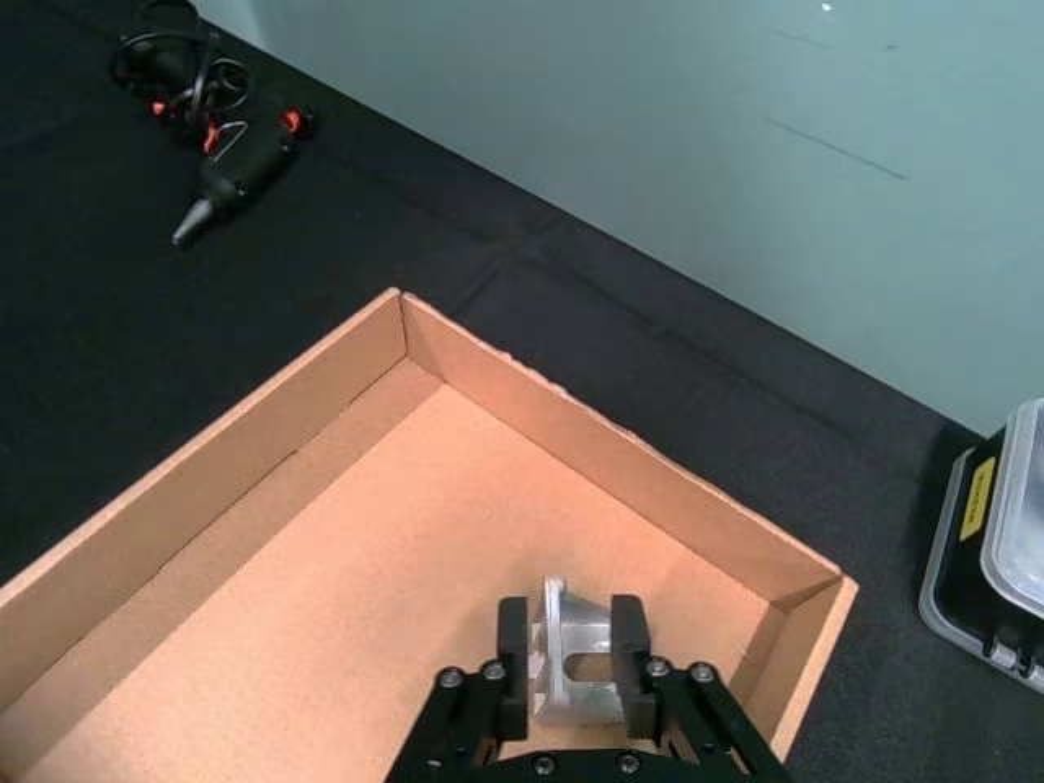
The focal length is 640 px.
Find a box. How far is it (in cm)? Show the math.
Pixel: (252, 620)
Opposite edges: (61, 541), (777, 528)
Span in pixels = sqrt((777 - 61)^2 + (541 - 528)^2) = 716 px
True span: about 22.5 cm
Depth = focal length * true span / span in pixels = 640 * 22.5 / 716 = 20.1 cm
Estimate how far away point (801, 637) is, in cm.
20.6
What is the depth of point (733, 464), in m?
0.274
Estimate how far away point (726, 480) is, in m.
0.270
